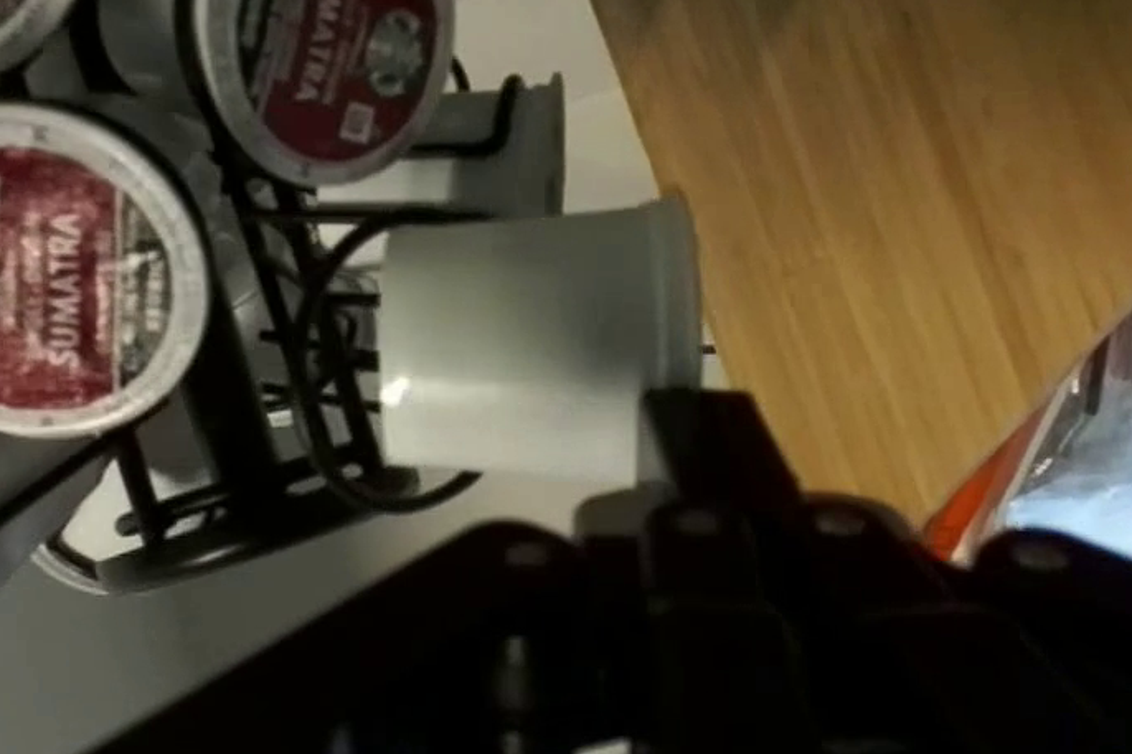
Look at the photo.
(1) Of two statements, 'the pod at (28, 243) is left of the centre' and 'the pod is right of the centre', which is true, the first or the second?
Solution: the first
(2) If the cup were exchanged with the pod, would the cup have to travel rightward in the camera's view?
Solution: no
